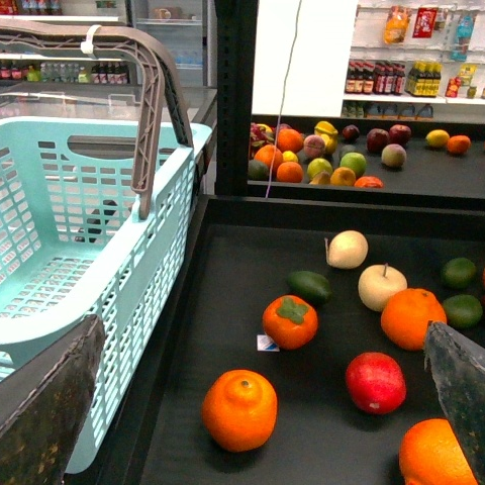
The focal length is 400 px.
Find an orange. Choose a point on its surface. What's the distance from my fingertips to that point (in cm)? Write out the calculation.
Where the fingertips would meet: at (262, 330), depth ≈ 10.2 cm
Orange: at (411, 308), depth ≈ 61.8 cm
Ahead = object depth - fingertip depth = 61.8 - 10.2 = 51.6 cm
Right of the fingertips ≈ 27.5 cm
Down from the fingertips ≈ 7.5 cm
Distance = sqrt(ahead^2 + right^2 + down^2) = sqrt(51.6^2 + 27.5^2 + 7.5^2) = 58.9 cm
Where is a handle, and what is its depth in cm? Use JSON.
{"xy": [130, 44], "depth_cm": 28.6}
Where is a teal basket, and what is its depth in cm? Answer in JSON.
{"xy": [29, 239], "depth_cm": 55.8}
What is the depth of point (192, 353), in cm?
61.9
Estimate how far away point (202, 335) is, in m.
0.65
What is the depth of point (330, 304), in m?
0.72
